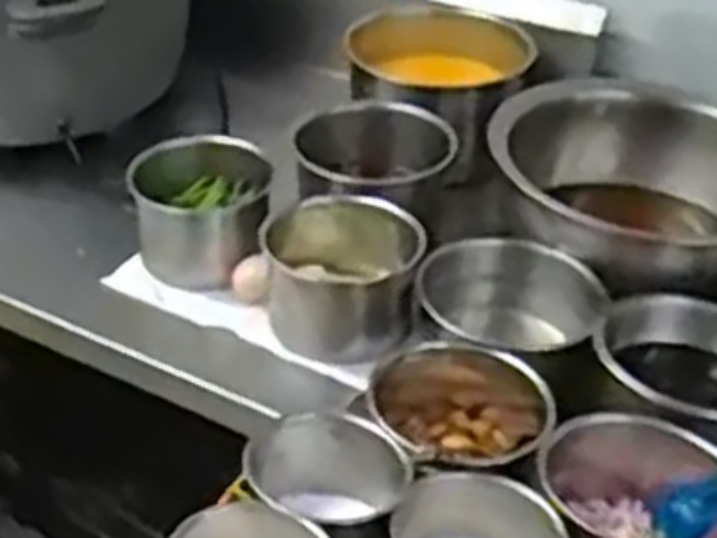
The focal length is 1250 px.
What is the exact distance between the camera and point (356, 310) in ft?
3.557

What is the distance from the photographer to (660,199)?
1274 millimetres

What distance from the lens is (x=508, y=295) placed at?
1.140 m

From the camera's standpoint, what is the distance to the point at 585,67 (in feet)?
4.427

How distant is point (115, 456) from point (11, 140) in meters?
0.709

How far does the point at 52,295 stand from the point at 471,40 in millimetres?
547

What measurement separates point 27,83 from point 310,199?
1.266 ft

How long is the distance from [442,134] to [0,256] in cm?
52.6

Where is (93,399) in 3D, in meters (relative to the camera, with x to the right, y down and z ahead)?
(-0.391, 0.192, 1.803)

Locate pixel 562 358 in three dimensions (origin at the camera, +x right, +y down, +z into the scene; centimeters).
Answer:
(15.4, 7.0, 102.1)

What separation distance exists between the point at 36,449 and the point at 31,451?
11mm

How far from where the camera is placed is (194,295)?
3.772ft

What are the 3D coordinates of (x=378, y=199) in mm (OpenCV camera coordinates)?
(13, -62, 1120)

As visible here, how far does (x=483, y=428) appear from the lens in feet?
3.493

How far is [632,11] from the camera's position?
53.85 inches

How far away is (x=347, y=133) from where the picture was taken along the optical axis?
1.253m

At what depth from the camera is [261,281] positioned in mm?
1131

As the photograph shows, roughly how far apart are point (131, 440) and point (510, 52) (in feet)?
2.871
